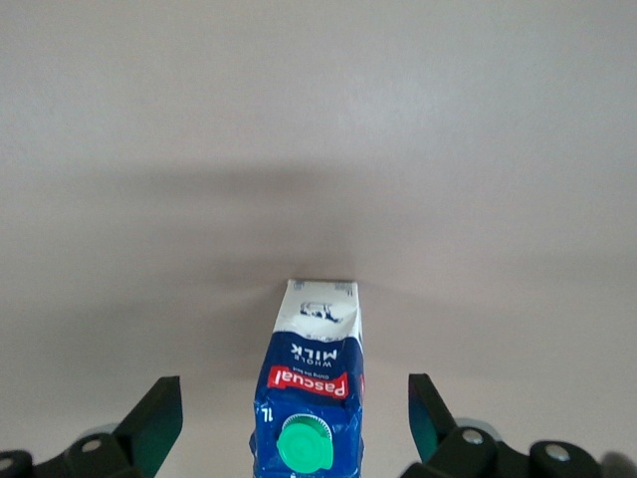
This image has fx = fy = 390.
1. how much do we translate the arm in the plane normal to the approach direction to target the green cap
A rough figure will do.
right 0 cm, down 7 cm
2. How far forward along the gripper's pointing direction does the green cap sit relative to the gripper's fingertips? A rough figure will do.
~6 cm
